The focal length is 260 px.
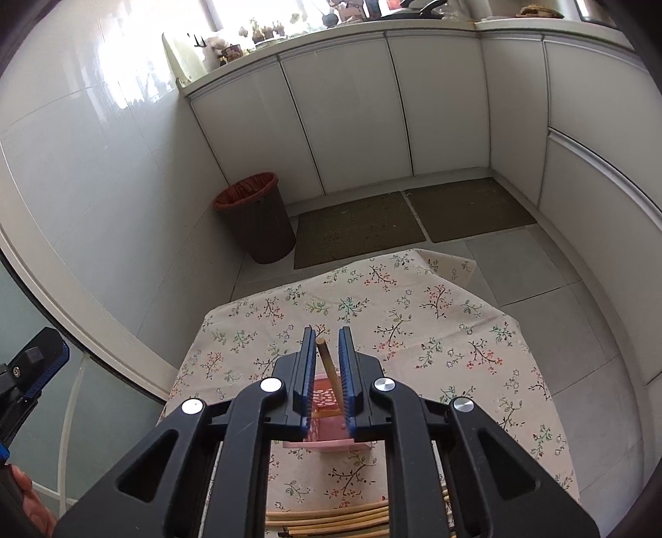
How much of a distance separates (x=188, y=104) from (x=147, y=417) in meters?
1.066

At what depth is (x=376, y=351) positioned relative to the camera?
1.162ft

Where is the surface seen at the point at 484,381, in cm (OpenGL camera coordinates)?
(21.0, -14.3, -26.9)

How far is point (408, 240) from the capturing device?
885mm

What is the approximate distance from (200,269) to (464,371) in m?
0.795

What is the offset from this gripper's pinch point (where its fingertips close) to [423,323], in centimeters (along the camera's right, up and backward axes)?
(14.7, -3.8, -23.4)

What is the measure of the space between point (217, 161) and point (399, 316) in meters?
0.993

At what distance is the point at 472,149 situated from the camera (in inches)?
35.90

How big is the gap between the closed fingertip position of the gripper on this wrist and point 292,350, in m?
0.281

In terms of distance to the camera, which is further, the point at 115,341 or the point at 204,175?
the point at 204,175

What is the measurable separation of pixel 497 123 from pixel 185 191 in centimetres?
124.7

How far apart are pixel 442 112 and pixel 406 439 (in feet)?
3.686

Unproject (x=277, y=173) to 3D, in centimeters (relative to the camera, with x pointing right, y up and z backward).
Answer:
(-21.1, 42.9, -102.5)

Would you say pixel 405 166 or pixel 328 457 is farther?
pixel 405 166

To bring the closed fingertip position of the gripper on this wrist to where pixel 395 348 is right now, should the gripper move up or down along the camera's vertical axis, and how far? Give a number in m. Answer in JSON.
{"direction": "down", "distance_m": 0.071}

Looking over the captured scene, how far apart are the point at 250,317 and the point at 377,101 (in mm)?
881

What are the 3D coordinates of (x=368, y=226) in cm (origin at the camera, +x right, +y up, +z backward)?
(16.6, 19.0, -100.4)

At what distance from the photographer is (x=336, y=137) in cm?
91.3

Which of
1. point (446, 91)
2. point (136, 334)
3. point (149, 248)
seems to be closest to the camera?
point (136, 334)

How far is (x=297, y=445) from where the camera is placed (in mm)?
200

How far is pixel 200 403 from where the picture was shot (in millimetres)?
65

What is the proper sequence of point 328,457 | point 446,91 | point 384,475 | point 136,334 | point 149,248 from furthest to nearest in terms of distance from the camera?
point 446,91, point 149,248, point 136,334, point 328,457, point 384,475

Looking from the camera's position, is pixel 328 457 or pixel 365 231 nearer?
pixel 328 457

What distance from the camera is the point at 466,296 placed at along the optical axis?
35.7 centimetres

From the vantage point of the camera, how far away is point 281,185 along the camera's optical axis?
42.07 inches

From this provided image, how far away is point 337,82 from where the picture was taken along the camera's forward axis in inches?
29.46

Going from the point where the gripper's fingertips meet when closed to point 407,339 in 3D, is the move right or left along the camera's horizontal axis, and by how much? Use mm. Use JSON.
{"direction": "right", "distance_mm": 117}
